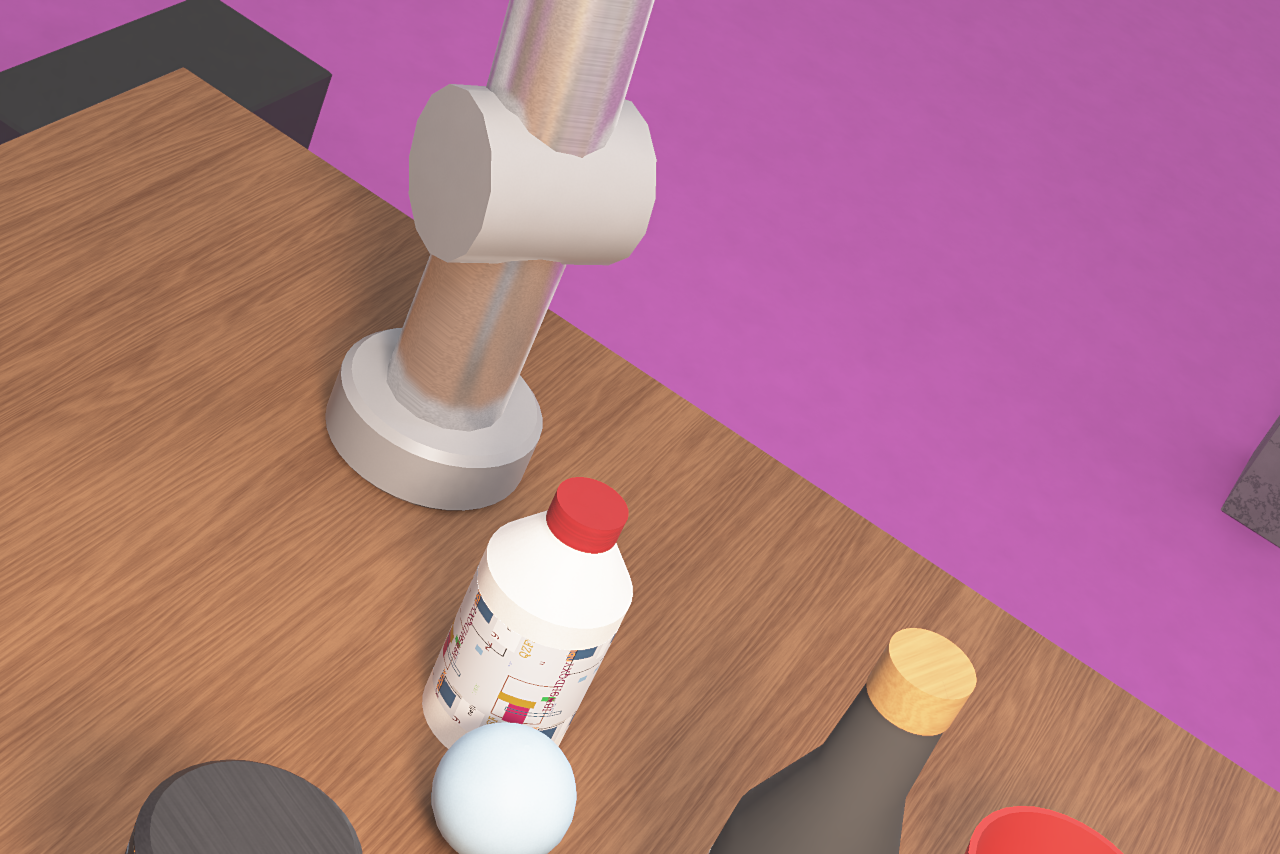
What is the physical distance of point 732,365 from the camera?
2893mm

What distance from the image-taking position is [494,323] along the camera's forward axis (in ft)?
3.168

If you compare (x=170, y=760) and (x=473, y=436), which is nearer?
(x=170, y=760)

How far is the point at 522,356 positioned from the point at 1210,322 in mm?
2685

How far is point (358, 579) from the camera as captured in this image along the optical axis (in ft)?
3.135

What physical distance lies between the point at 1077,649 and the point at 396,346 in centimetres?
183.0

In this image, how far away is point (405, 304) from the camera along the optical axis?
3.692 ft

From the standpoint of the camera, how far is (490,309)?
3.149 feet

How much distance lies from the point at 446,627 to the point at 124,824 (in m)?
0.189

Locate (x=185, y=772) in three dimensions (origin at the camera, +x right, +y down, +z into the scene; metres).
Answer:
(-0.146, 0.111, 0.696)

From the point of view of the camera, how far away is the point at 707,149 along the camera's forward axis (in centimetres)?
332.2

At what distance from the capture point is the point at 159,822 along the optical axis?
0.676 metres

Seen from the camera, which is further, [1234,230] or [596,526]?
[1234,230]

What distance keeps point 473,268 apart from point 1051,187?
283.4 centimetres

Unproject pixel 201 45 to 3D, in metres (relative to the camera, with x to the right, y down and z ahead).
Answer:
(-0.513, -0.447, 2.537)

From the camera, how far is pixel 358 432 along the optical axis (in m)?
0.995

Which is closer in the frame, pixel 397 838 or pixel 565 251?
pixel 397 838
